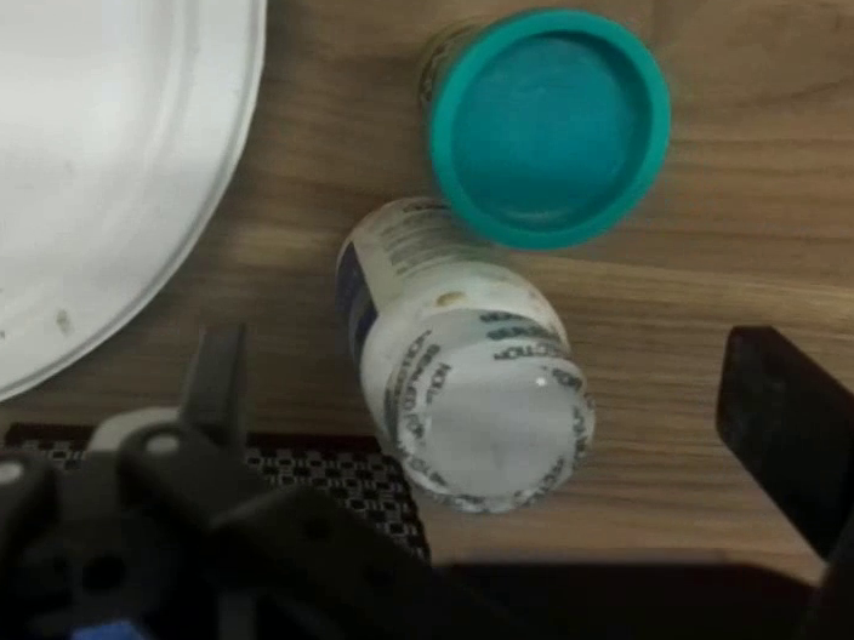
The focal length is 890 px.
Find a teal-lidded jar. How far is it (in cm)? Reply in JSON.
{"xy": [544, 98], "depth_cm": 18.6}
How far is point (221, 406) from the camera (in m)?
0.127
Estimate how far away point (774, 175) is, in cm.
25.3
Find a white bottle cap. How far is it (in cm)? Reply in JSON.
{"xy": [490, 413], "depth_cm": 16.8}
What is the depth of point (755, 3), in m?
0.236
